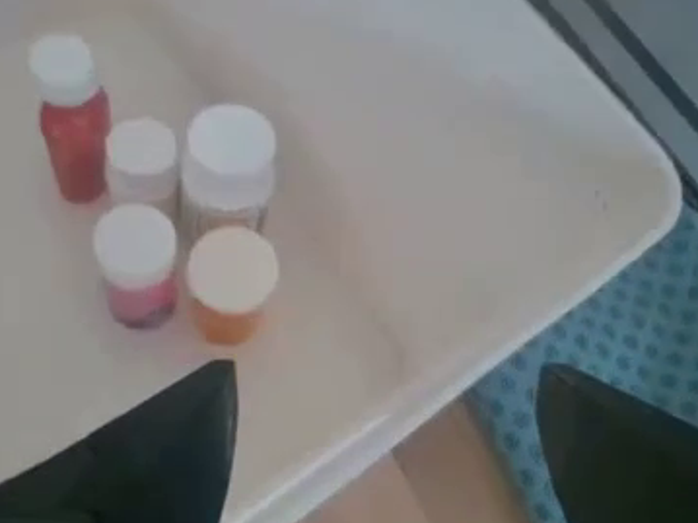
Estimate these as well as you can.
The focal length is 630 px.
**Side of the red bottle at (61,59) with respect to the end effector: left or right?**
Left, that's it.

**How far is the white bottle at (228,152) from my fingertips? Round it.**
23 centimetres away.

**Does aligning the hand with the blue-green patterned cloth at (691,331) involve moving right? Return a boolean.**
True

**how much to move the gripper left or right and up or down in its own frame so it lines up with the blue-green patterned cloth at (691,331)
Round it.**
It's 21 centimetres to the right and 10 centimetres down.

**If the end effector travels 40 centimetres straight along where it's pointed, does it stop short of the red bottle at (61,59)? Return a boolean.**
False

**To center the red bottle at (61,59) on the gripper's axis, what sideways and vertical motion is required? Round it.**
The alignment correction needed for the red bottle at (61,59) in the gripper frame is 14 centimetres to the left and 6 centimetres up.

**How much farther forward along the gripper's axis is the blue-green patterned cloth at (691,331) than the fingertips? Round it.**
Looks like 26 centimetres.

